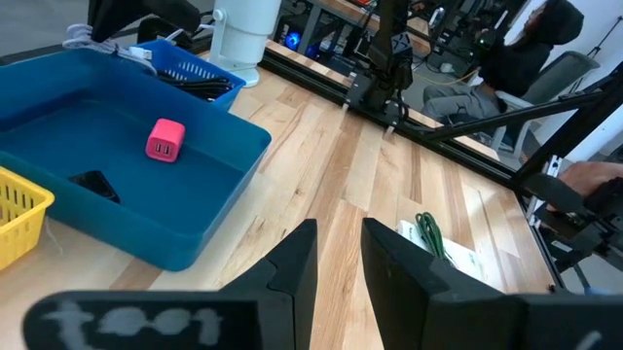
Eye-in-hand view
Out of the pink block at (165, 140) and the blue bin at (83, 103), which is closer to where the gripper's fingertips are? The pink block.
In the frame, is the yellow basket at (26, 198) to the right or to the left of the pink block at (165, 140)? Left.
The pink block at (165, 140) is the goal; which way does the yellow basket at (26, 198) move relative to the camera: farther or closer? Farther.
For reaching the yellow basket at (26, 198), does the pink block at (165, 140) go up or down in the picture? Down.
